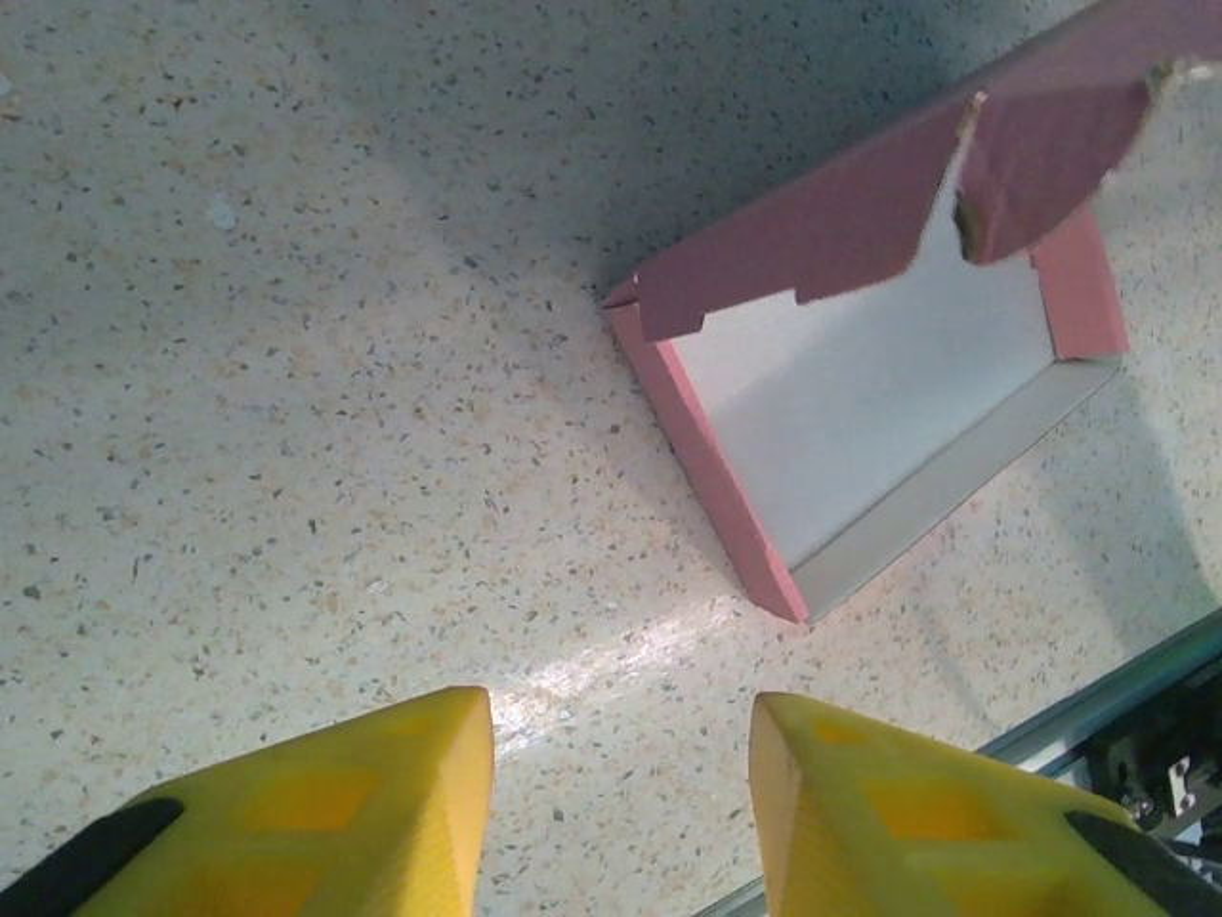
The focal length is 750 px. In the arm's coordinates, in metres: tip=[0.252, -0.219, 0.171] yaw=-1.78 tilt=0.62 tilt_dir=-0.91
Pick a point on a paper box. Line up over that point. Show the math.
Paper box: pixel (837, 421)
Where the gripper would land: (418, 557)
Gap right in the picture ≈ 0.165 m
Gap up in the picture ≈ 0.045 m
Picture right, in the arm's axes = (cos(yaw), sin(yaw)) = (cos(-1.78), sin(-1.78)) = (-0.208, -0.978)
Picture up, in the arm's axes = (-sin(yaw), cos(yaw)) = (0.978, -0.208)
Move = gap right × picture right + gap up × picture up = 0.165 × (-0.208, -0.978) + 0.045 × (0.978, -0.208) = (0.010, -0.171) m
New position = tip + move = (0.252, -0.219) + (0.010, -0.171) = (0.262, -0.390) m
Length of the move = √(0.010² + (-0.171)²) = 0.171 m
Lined up before the move (within 0.02 m)? 0.171 ≥ 0.02, so no
